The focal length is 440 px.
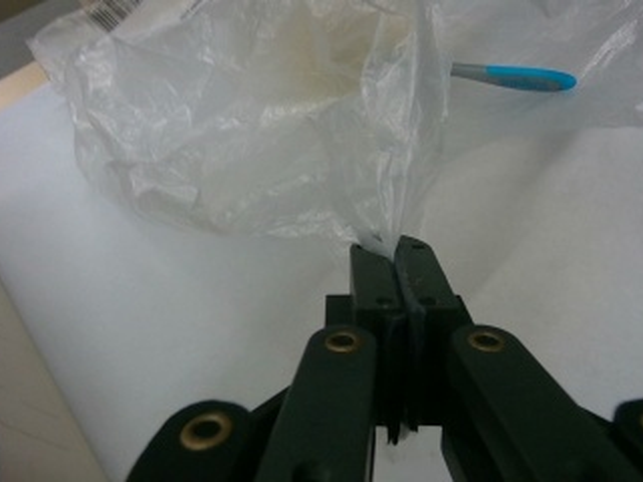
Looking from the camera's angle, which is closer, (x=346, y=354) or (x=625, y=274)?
(x=346, y=354)

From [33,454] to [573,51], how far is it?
1.166 feet

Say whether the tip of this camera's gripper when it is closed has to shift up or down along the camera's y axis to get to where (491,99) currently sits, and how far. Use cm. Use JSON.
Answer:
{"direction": "up", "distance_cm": 9.9}

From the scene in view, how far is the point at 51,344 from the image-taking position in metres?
0.230

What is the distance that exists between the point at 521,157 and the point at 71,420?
261mm

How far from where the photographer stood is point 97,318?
23.4 centimetres

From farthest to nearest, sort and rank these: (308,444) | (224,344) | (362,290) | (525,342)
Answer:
(224,344), (525,342), (362,290), (308,444)

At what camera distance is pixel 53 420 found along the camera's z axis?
0.577ft

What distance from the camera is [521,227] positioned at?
0.218 metres

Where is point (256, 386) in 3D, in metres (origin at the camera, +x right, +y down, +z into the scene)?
(-0.029, 0.066, 0.198)

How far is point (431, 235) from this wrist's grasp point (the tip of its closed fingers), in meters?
0.120

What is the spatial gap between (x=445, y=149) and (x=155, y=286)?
0.181 metres

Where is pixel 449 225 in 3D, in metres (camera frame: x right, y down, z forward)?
(0.068, -0.008, 0.227)

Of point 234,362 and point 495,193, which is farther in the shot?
point 495,193

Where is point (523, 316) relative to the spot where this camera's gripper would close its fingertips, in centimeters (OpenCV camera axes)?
(7.5, 2.7, 8.0)

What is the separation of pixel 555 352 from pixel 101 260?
0.241 m

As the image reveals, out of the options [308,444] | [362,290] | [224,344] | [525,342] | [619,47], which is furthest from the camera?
[619,47]

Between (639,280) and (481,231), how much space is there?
0.075 meters

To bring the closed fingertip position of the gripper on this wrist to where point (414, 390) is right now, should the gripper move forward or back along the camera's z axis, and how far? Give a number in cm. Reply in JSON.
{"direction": "back", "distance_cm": 3.2}

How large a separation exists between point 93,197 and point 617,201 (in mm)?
308

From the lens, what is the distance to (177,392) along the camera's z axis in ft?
0.667

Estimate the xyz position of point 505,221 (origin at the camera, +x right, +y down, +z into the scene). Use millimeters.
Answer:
(96, -10, 222)

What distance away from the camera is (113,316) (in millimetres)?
233

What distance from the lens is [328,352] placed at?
0.069 m

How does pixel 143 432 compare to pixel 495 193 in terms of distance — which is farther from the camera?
pixel 495 193

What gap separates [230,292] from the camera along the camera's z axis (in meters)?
0.229

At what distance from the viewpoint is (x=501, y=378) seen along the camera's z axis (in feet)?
0.200
